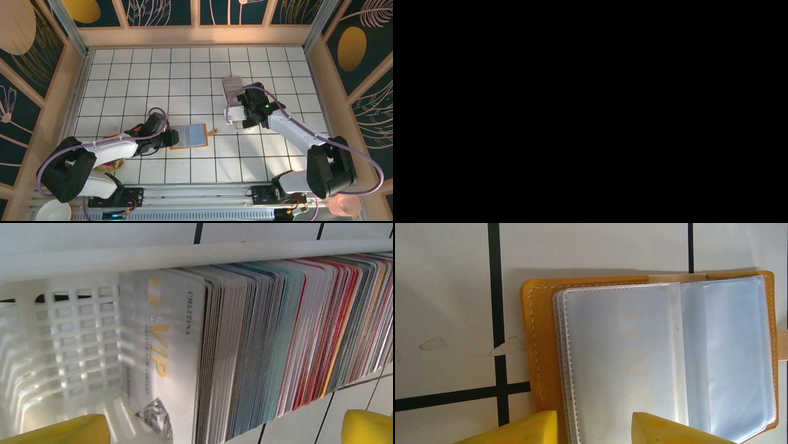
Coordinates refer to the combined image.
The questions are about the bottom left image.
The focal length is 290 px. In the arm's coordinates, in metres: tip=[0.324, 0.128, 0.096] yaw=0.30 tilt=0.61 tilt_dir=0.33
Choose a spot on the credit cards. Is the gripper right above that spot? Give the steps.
Credit cards: at (289, 333)
Going straight down, the gripper lands at: (175, 375)
Gap right in the image ≈ 0.056 m
Gap up in the image ≈ 0.007 m
Image right, in the arm's axes = (cos(yaw), sin(yaw)) = (cos(0.30), sin(0.30)) = (0.955, 0.296)
Image up, in the arm's axes = (-sin(yaw), cos(yaw)) = (-0.296, 0.955)
Move = gap right * image right + gap up * image up = 0.056 * (0.955, 0.296) + 0.007 * (-0.296, 0.955) = (0.051, 0.023) m
New position = tip + move = (0.324, 0.128) + (0.051, 0.023) = (0.375, 0.151) m
Distance to move = sqrt(0.051^2 + 0.023^2) = 0.056 m
Lined up (within 0.02 m)? 0.056 >= 0.02, so no
